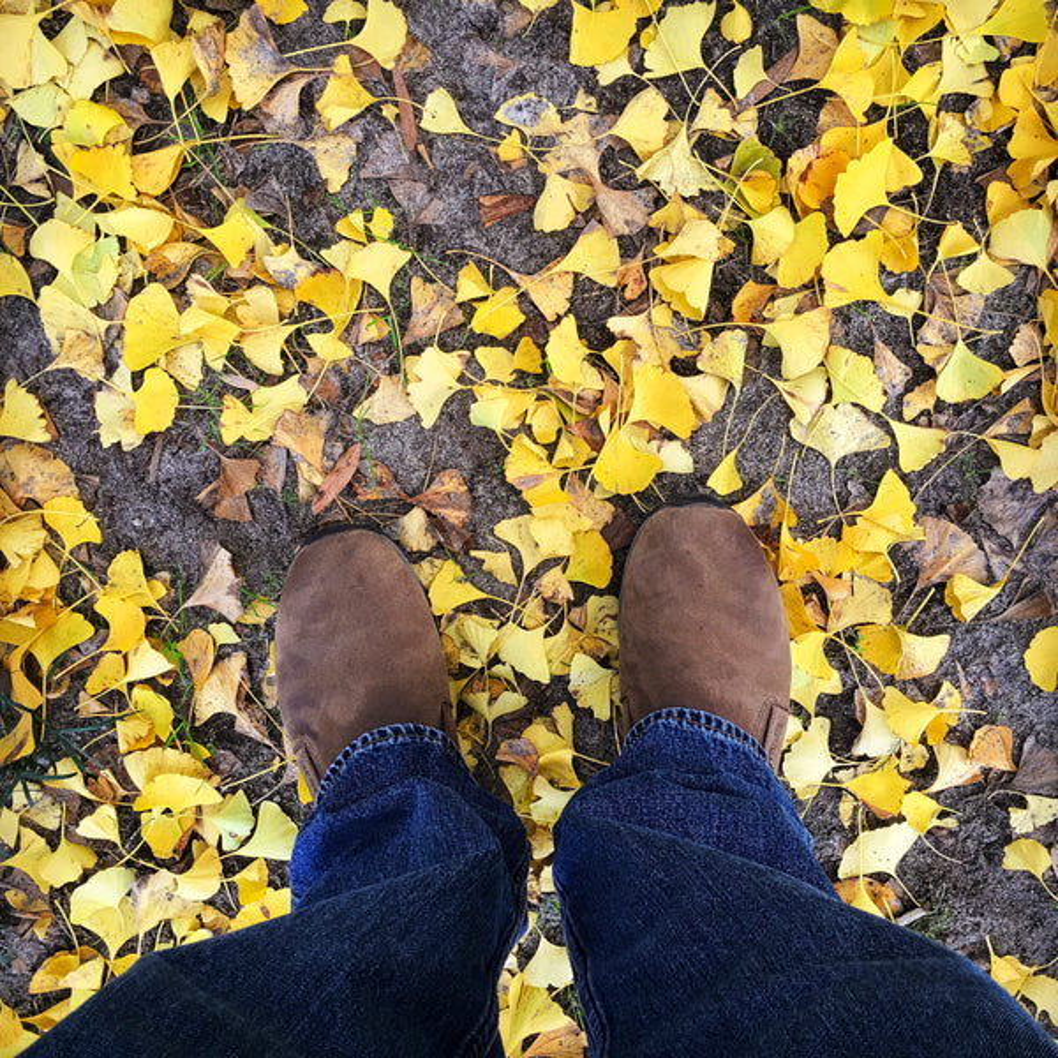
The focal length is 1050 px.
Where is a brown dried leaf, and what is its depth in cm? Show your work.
Pixel: (217, 586)
Endpoints: (214, 543), (228, 619)
Size in pixels = sqrt((228 - 214)^2 + (619 - 543)^2) = 77 px
Actual size ≈ 5.1 cm
Depth = focal length * actual size / size in pixels = 1050 * 5.1 / 77 = 69.5 cm
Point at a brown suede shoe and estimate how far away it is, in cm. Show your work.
Pixel: (704, 623)
Endpoints: (669, 510), (774, 764)
Size in pixels = sqrt((774 - 669)^2 + (764 - 510)^2) = 275 px
Actual size ≈ 17.7 cm
Depth = focal length * actual size / size in pixels = 1050 * 17.7 / 275 = 67.6 cm
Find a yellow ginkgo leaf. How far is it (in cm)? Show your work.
Pixel: (840, 432)
Endpoints: (790, 429), (887, 436)
Size in pixels = sqrt((887 - 790)^2 + (436 - 429)^2) = 97 px
Actual size ≈ 6.2 cm
Depth = focal length * actual size / size in pixels = 1050 * 6.2 / 97 = 67.1 cm
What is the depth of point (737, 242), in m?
0.67
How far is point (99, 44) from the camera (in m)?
0.65
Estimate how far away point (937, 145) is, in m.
0.65
